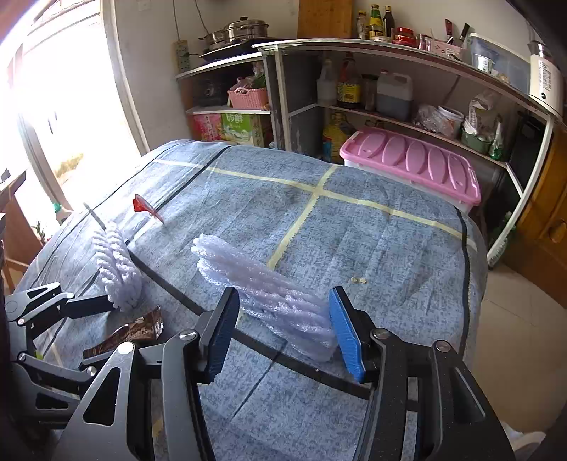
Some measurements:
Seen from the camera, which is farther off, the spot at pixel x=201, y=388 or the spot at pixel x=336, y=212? The spot at pixel x=336, y=212.
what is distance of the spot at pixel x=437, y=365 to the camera 52 millimetres.
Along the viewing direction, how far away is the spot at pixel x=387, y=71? 652 millimetres.
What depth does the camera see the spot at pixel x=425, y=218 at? 174 millimetres.
